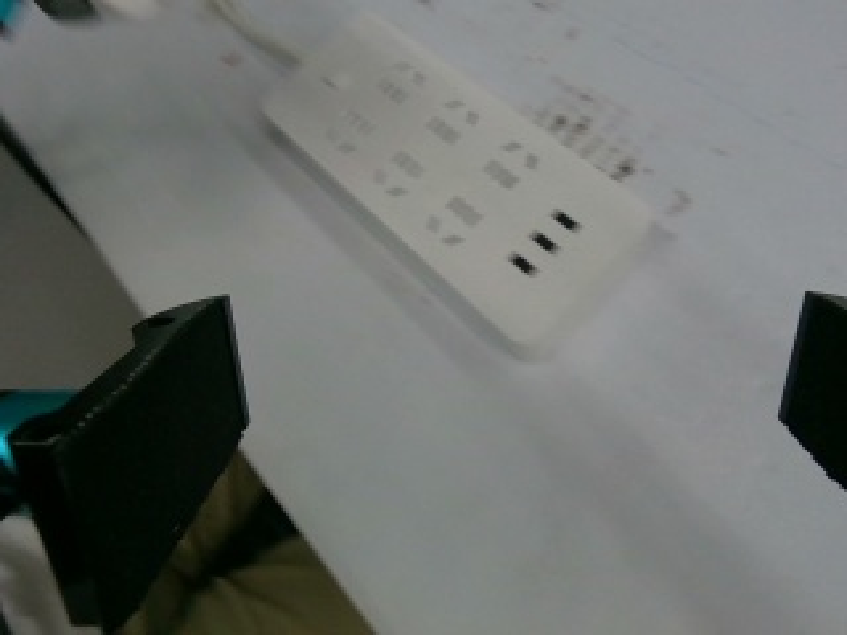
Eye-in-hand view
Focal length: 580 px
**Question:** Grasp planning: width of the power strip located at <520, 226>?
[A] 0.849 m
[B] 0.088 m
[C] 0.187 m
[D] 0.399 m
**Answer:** B

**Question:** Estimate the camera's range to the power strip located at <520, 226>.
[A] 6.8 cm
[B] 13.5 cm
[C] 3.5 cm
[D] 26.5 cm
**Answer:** D

